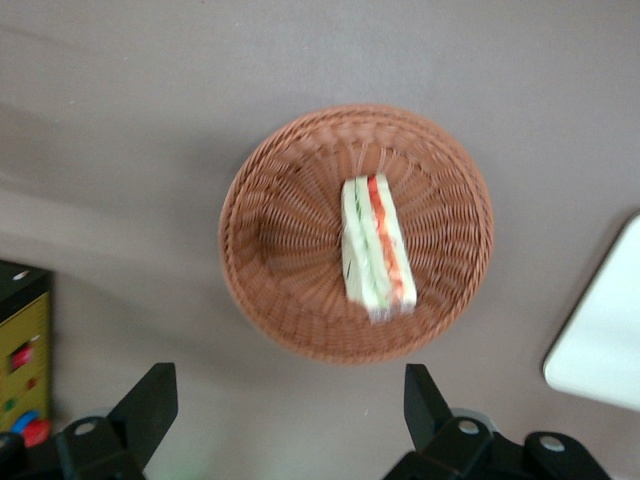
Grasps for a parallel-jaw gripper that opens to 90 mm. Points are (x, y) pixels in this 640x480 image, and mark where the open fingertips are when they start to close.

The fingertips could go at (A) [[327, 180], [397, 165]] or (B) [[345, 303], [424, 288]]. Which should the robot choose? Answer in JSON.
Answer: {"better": "B", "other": "misses"}

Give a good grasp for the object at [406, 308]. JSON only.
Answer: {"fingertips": [[343, 284], [423, 272]]}

